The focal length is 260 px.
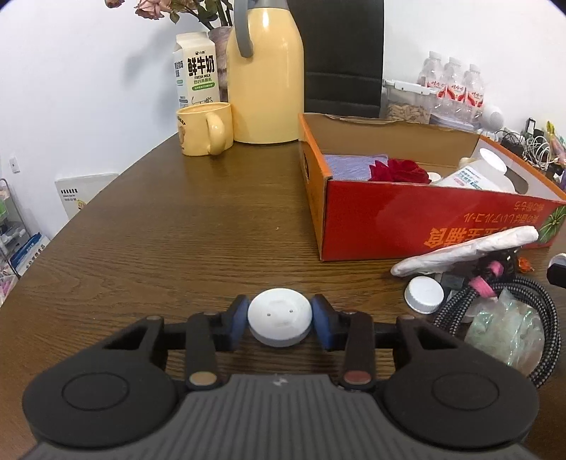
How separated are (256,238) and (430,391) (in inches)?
7.88

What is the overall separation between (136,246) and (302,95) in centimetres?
38.7

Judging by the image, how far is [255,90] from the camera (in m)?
0.389

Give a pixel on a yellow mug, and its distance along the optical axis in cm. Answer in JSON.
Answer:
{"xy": [203, 128], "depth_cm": 38.0}

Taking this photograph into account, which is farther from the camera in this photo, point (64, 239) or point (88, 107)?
point (88, 107)

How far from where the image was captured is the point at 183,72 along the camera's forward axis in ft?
1.417

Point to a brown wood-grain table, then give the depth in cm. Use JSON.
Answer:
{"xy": [176, 230], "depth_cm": 24.8}

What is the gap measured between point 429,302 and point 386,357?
52 millimetres

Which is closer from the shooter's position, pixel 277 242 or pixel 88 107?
pixel 277 242

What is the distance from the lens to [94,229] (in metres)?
0.254

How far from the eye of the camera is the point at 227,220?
0.260 meters

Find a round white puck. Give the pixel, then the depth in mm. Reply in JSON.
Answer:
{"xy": [279, 318], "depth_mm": 145}

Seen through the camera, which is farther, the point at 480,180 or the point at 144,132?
the point at 144,132

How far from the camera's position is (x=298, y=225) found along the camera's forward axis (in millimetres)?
250

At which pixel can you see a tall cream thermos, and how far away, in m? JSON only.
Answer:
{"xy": [265, 88], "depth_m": 0.387}

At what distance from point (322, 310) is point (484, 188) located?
0.641 feet

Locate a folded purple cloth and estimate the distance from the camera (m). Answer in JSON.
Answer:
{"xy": [350, 165], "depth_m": 0.297}

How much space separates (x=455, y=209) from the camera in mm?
172

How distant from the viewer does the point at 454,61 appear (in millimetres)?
460

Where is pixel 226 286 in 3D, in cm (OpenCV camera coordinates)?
(-4.1, 3.7, 19.1)

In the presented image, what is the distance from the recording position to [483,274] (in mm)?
135

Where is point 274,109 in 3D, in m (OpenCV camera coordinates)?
(-0.011, -0.215, 0.411)

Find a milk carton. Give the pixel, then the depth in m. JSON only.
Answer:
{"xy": [196, 68], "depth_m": 0.434}
